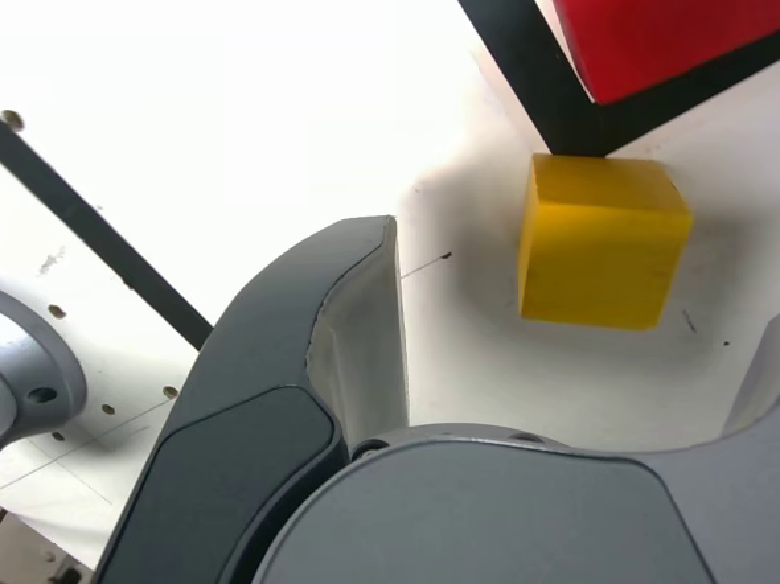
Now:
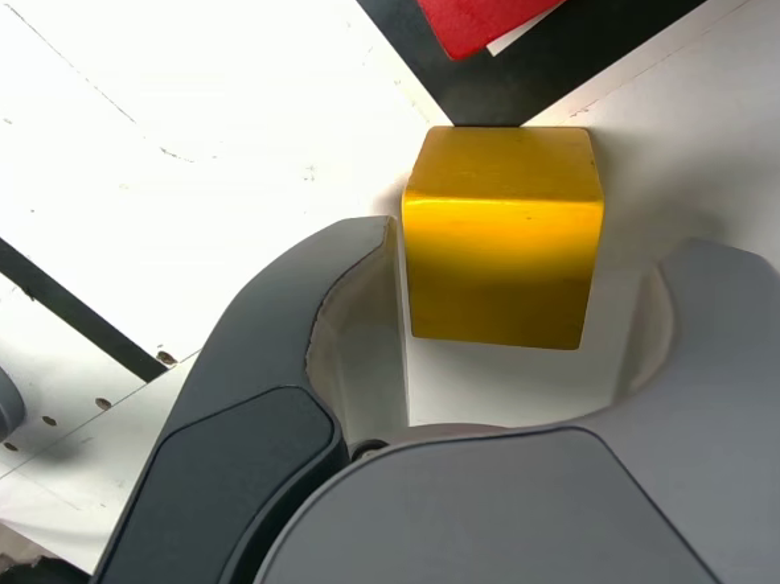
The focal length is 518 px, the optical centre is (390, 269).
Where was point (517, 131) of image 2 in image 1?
[604, 160]
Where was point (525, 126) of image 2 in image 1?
[609, 157]
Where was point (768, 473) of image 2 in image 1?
out of view
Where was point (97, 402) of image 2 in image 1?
[164, 390]
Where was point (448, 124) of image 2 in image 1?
[547, 152]
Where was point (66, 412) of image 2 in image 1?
[129, 401]
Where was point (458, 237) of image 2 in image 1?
[576, 235]
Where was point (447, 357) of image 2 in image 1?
[511, 350]
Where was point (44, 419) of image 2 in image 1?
[103, 407]
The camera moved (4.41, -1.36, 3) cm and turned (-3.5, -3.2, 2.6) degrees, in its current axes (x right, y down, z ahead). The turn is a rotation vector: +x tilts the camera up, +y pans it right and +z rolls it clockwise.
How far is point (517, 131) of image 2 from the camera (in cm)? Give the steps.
Same point in image 1: (604, 160)
Lens distortion: small
Without the rotation = (604, 160) rotated by (3.5, 3.2, -2.6) degrees = (636, 113)
Parallax in x = 636 − 517 = 119 px
Pixels from centre = 636 − 390 = 246 px
Depth = (focal length × move right − pixels from centre × move ahead) / parallax = (518 × 4.41 − 246 × 3) / 119 = (2284.38 − 738) / 119 = 1546.38 / 119 = 13.0 cm
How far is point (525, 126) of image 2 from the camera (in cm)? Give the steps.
Same point in image 1: (609, 157)
Lens distortion: small
Without the rotation = (609, 157) rotated by (3.5, 3.2, -2.6) degrees = (642, 109)
Parallax in x = 642 − 525 = 117 px
Pixels from centre = 642 − 390 = 252 px
Depth = (focal length × move right − pixels from centre × move ahead) / parallax = (518 × 4.41 − 252 × 3) / 117 = (2284.38 − 756) / 117 = 1528.38 / 117 = 13.1 cm
